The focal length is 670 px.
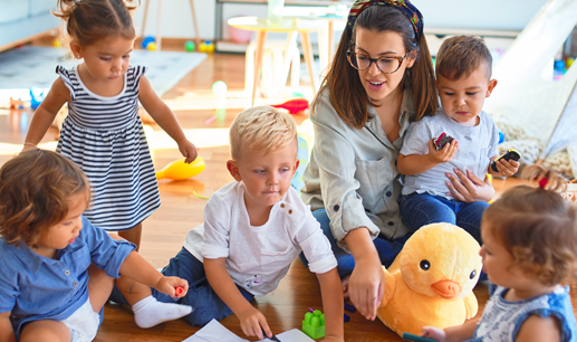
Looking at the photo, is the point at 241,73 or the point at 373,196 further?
the point at 241,73

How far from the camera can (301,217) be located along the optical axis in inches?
49.8

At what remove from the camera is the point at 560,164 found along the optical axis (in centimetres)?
230

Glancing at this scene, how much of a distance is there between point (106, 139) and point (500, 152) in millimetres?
1426

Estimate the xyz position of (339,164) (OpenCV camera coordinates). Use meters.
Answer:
(0.11, -0.01, 1.43)

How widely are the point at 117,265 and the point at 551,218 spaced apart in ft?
2.43

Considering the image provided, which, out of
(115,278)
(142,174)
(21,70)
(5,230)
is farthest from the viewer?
(21,70)

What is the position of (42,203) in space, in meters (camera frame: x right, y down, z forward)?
(-0.37, 0.05, 1.02)

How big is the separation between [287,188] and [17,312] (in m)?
0.50

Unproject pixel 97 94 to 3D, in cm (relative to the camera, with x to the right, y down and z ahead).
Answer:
(-41, -16, 142)

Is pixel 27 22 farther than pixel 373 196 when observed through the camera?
Yes

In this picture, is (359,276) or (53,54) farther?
(53,54)

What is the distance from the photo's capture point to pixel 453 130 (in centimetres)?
153

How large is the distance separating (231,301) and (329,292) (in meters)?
0.18

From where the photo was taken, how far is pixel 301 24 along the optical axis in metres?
3.12

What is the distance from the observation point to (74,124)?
1.44m

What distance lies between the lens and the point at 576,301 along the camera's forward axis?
1.48m

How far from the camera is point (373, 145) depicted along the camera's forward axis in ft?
4.98

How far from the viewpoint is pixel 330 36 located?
10.5 ft

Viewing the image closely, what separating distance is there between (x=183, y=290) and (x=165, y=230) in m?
0.63

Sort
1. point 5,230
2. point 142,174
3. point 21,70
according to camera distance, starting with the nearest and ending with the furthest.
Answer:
point 5,230 → point 142,174 → point 21,70

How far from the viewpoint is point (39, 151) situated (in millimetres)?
1063

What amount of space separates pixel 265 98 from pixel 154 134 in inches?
32.5
